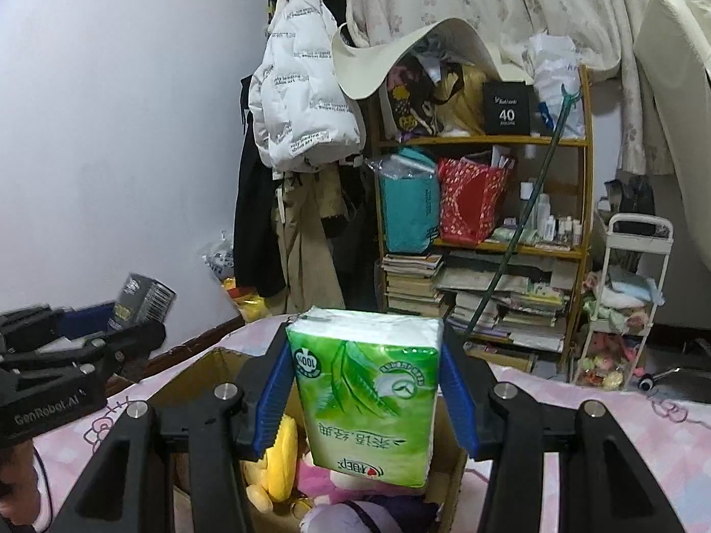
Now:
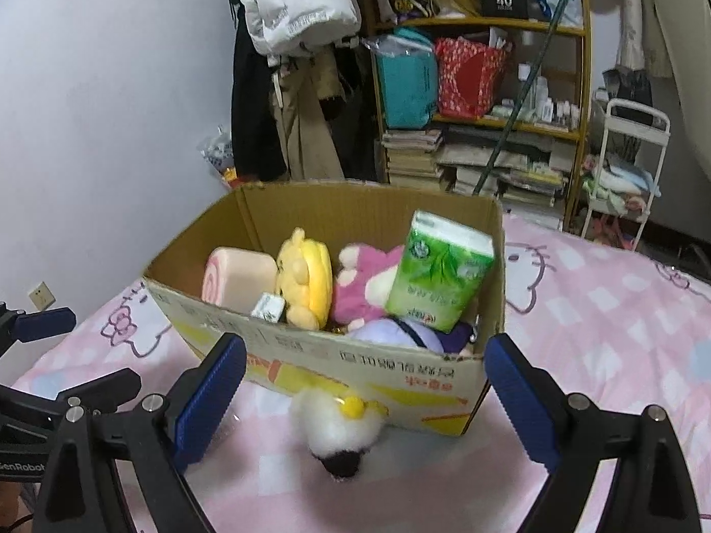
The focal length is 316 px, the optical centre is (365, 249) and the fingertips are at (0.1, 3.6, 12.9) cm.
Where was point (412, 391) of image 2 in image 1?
out of view
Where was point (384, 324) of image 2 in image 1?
[345, 512]
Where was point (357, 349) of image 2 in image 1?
out of view
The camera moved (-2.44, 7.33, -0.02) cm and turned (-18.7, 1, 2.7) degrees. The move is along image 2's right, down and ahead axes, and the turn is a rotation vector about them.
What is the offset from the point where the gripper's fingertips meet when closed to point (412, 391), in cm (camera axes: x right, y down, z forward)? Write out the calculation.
In image 1: out of view, so can't triangulate
Estimated depth ≈ 15.5 cm
Right of the camera ≈ 2.5 cm
Down from the camera ≈ 7.6 cm
Offset = (right, down, depth) − fingertips = (2.5, 7.6, 15.5) − (0.1, 3.6, 12.9) = (2.4, 4.0, 2.6) cm
If I closed now, would that point be between the fingertips? no
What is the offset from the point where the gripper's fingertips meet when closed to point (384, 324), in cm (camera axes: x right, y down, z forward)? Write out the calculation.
In image 1: (345, 512)
Lens distortion: too large to triangulate
Estimated depth ≈ 21.3 cm
Right of the camera = (x − centre x) × depth / focal length = (384 − 365) × 21.3 / 316 = 1.3 cm
Down from the camera = (y − centre y) × depth / focal length = (324 − 249) × 21.3 / 316 = 5.1 cm
Offset = (right, down, depth) − fingertips = (1.3, 5.1, 21.3) − (0.1, 3.6, 12.9) = (1.2, 1.5, 8.4) cm
If I closed now, would that point be between the fingertips? no
